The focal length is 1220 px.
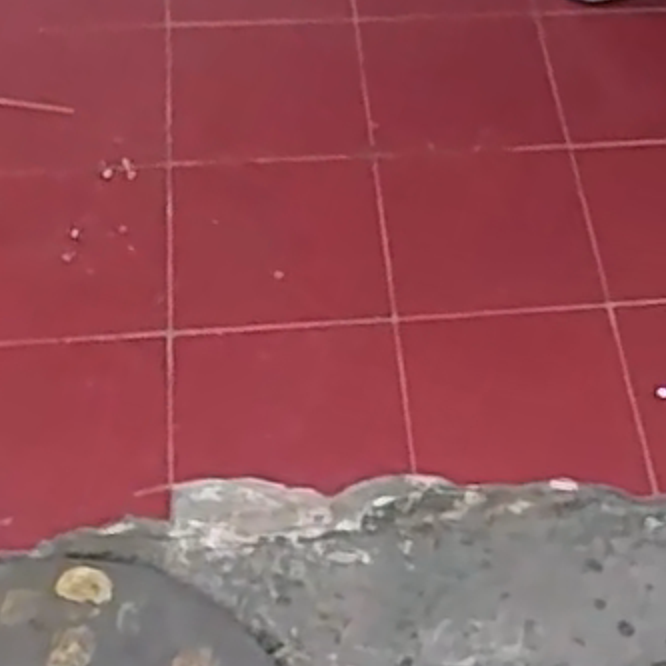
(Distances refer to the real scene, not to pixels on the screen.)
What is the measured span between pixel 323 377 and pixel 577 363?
9.14 inches

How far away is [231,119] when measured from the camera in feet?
4.21

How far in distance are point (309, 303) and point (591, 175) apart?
1.085 feet

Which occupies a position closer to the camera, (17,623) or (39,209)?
(17,623)

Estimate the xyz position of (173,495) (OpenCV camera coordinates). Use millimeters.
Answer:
(-131, 134, 1025)

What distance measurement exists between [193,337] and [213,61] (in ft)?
1.17

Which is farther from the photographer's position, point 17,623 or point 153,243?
point 153,243

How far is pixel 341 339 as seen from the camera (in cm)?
111.2

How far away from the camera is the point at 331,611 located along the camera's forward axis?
1005 mm

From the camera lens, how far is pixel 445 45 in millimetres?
1355

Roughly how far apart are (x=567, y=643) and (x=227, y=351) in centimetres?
39.1

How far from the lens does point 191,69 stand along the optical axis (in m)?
1.31

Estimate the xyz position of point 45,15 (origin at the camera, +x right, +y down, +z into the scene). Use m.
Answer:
(-0.303, -0.337, 1.329)

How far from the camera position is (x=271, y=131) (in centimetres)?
127.4

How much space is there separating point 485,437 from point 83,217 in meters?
0.45

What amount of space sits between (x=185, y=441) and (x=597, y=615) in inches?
14.86

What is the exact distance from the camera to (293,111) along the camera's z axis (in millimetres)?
1288

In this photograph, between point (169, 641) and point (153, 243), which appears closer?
point (169, 641)

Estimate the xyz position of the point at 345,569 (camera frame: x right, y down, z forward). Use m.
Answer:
(0.011, 0.198, 1.023)

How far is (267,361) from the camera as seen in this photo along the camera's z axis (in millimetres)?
1095

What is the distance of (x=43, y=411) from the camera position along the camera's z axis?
1.08 m
